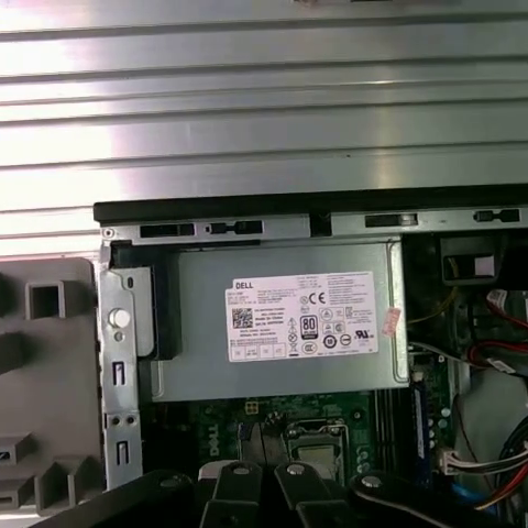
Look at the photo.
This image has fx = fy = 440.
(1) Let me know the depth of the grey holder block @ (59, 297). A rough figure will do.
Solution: 334 millimeters
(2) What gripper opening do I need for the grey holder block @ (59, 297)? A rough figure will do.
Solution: 44 millimeters
